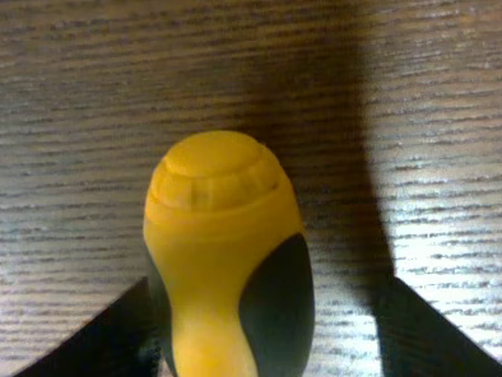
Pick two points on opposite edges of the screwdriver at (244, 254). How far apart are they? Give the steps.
True size ≈ 2.5 cm
Edges: (150, 263), (306, 249)
Size in the image = √((306 − 150)² + (263 − 249)²) = 157 px
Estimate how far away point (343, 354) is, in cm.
10.2
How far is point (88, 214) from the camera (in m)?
0.092
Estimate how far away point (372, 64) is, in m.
0.079
